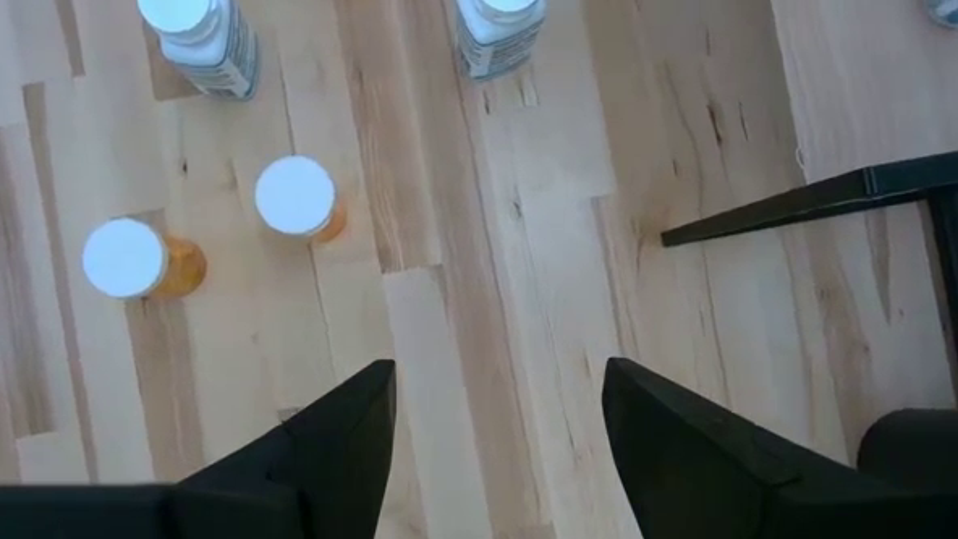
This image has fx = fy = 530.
- What is the separation between the fingertips and the white-capped orange bottle seen at [143, 263] (millimetres)? Answer in a sentence.
- Measured from the fingertips, the white-capped orange bottle seen at [143, 263] is 265 millimetres away.
